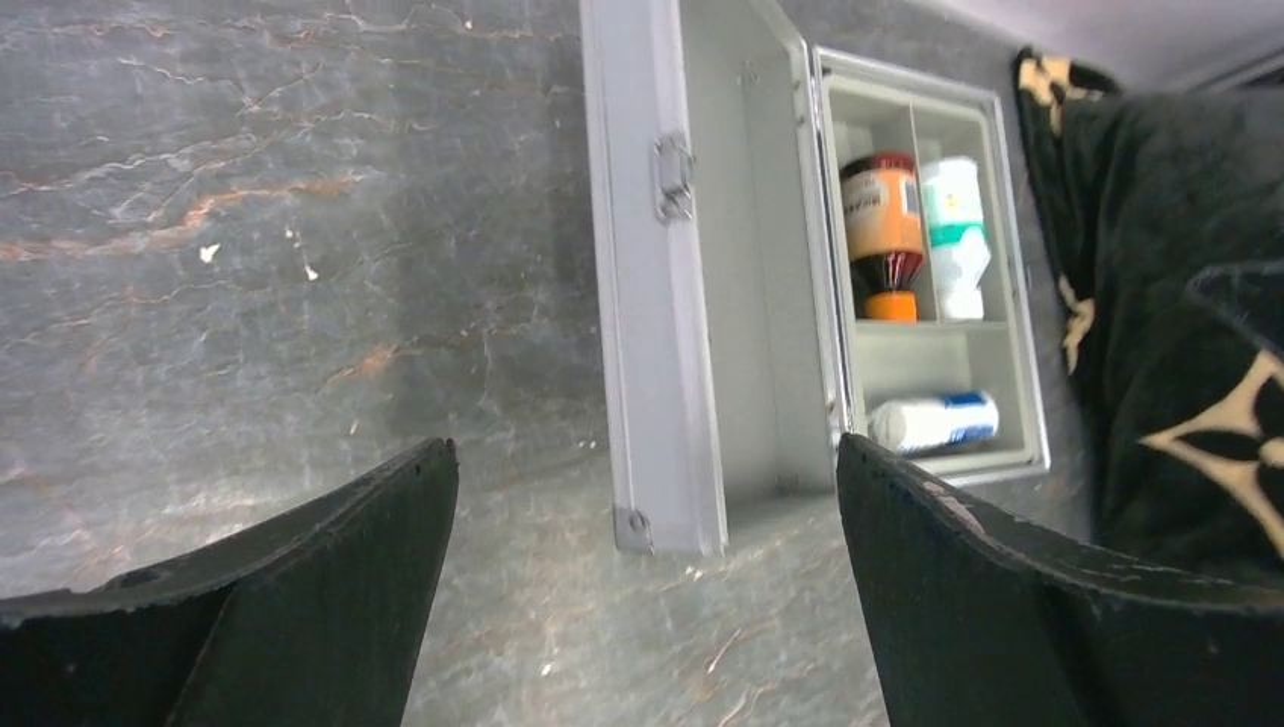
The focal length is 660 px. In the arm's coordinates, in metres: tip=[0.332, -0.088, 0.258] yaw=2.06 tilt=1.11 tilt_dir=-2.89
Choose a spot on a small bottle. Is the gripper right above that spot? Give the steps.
Small bottle: at (916, 424)
Spot straight below the gripper: (462, 470)
Offset right in the picture ≈ 0.236 m
Offset up in the picture ≈ 0.023 m
Picture right, in the arm's axes = (cos(yaw), sin(yaw)) = (cos(2.06), sin(2.06)) = (-0.470, 0.883)
Picture up, in the arm's axes = (-sin(yaw), cos(yaw)) = (-0.883, -0.470)
Move = offset right × picture right + offset up × picture up = 0.236 × (-0.470, 0.883) + 0.023 × (-0.883, -0.470) = (-0.131, 0.198) m
Target = tip + move = (0.332, -0.088) + (-0.131, 0.198) = (0.201, 0.110) m
Distance to move = √((-0.131)² + 0.198²) = 0.237 m
Lined up (within 0.02 m)? 0.237 ≥ 0.02, so no
